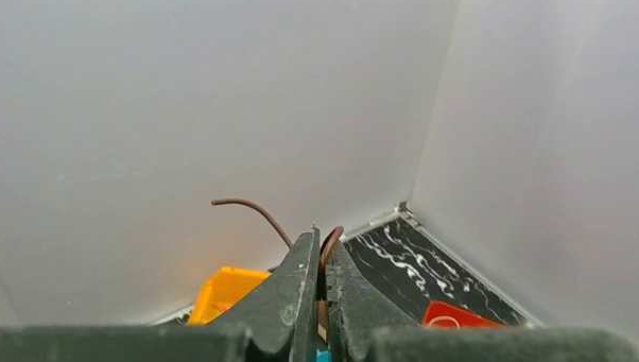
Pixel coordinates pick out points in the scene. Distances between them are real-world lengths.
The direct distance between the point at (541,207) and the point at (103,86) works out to 71.2 centimeters.
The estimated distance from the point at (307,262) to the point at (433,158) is 91.2 centimeters.
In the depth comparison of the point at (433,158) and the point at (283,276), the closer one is the point at (283,276).
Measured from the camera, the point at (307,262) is 11.3 centimeters away.
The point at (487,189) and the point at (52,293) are 75.9 centimeters apart.
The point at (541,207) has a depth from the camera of 79.5 centimeters.
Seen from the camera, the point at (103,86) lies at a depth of 56.0 centimeters.
